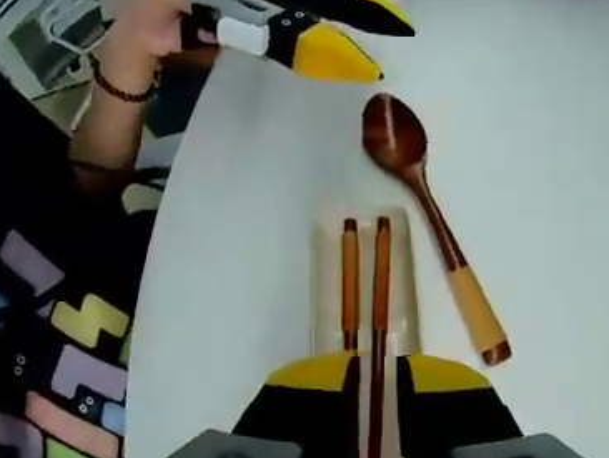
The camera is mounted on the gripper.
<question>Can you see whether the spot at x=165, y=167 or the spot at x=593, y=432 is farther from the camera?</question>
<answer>The spot at x=165, y=167</answer>
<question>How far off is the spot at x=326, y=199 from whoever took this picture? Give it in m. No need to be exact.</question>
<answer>Approximately 0.21 m</answer>
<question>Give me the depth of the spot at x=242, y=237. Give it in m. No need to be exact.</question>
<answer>Approximately 0.22 m</answer>
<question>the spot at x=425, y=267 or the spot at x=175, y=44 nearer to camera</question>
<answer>The spot at x=425, y=267</answer>
